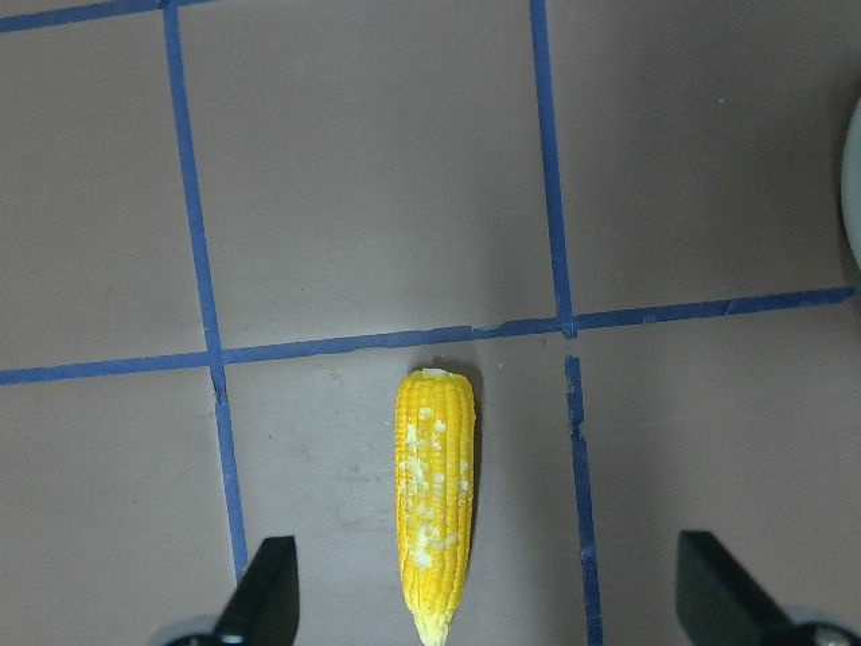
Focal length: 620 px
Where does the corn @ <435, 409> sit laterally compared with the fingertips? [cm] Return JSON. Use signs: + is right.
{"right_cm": -1.2}
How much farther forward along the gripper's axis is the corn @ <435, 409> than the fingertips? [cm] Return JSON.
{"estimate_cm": 21.1}
